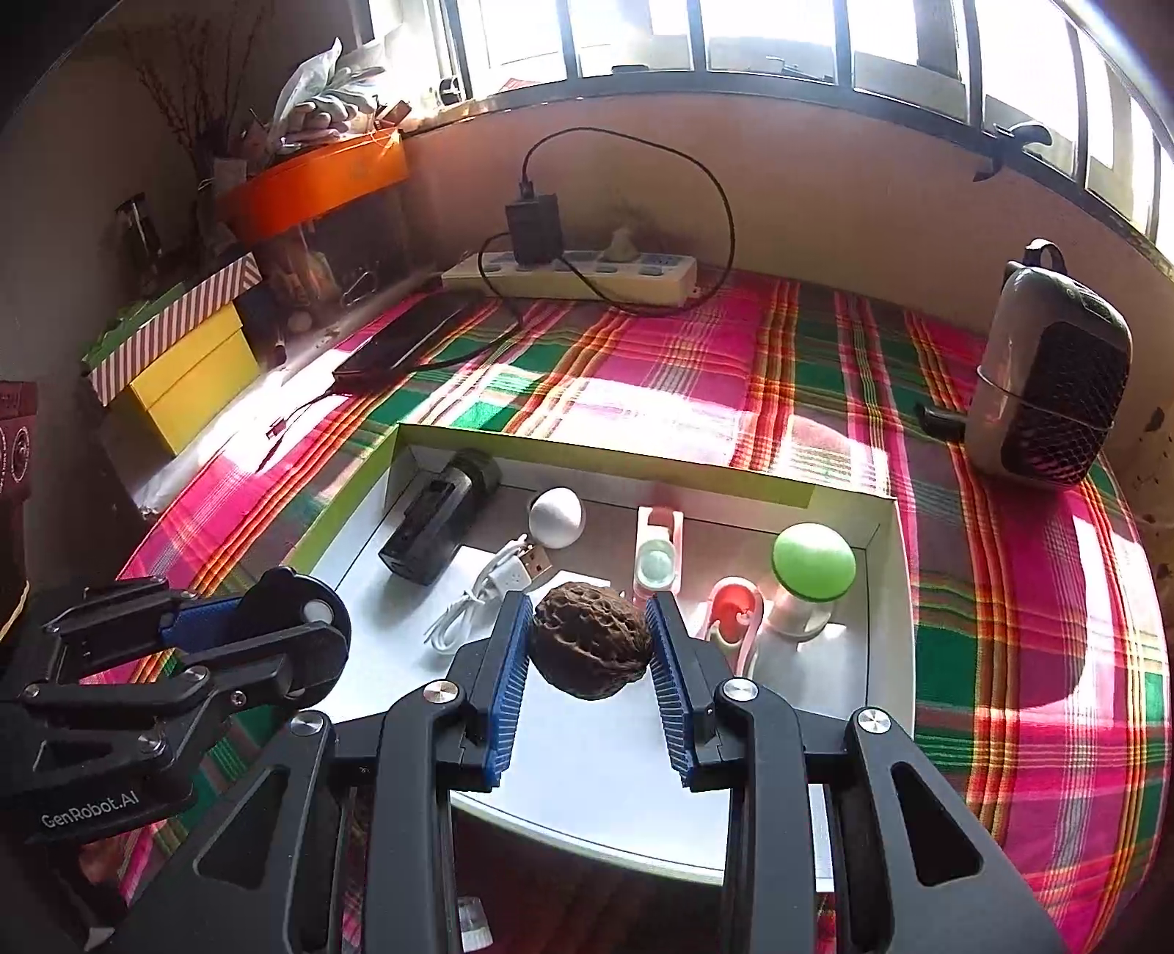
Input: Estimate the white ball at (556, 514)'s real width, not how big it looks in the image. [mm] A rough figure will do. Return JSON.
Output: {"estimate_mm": 23}
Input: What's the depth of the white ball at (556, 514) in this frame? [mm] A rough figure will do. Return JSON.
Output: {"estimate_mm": 187}
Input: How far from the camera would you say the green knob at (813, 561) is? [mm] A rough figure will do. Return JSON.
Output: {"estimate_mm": 146}
